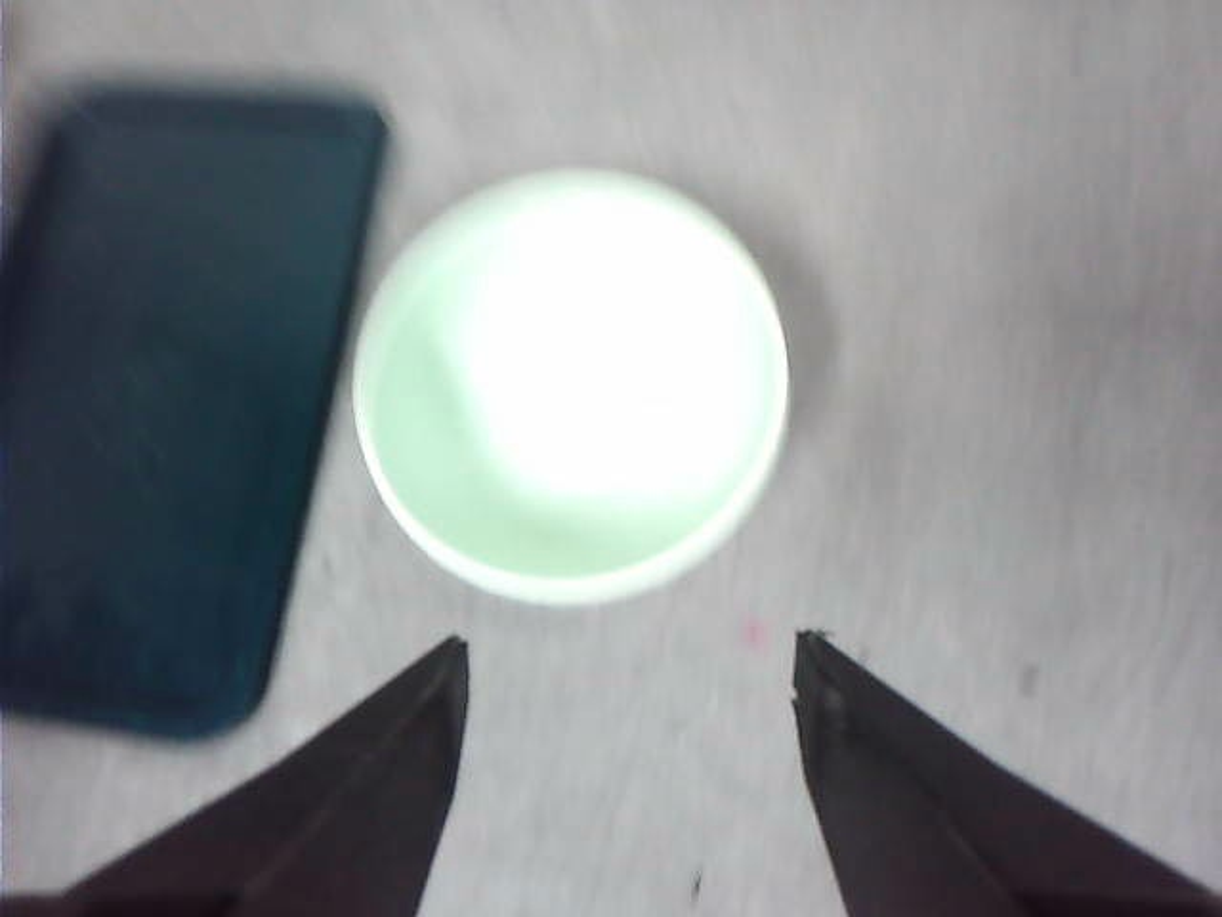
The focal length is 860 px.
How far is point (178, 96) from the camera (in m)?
0.360
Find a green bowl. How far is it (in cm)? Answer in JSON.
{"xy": [569, 383], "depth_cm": 32.5}
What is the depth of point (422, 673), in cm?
11.1
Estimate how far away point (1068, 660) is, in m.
0.284
